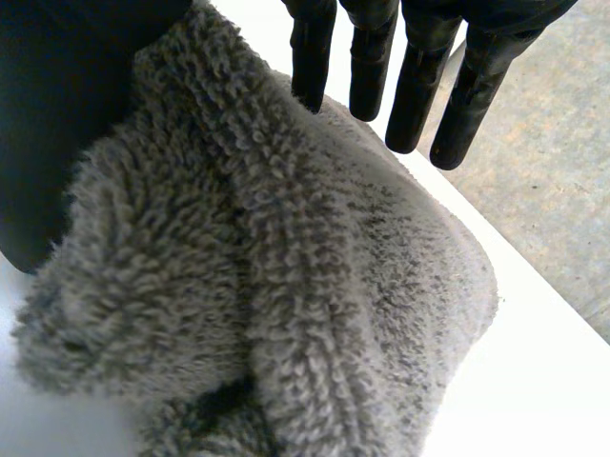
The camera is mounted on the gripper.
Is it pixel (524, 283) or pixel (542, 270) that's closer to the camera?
pixel (524, 283)
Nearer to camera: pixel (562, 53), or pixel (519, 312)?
pixel (519, 312)
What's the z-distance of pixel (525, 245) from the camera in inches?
26.1 inches
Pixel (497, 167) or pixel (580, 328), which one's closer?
pixel (580, 328)
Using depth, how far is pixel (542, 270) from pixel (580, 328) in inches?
6.5 inches
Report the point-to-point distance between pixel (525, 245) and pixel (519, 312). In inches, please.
14.8 inches
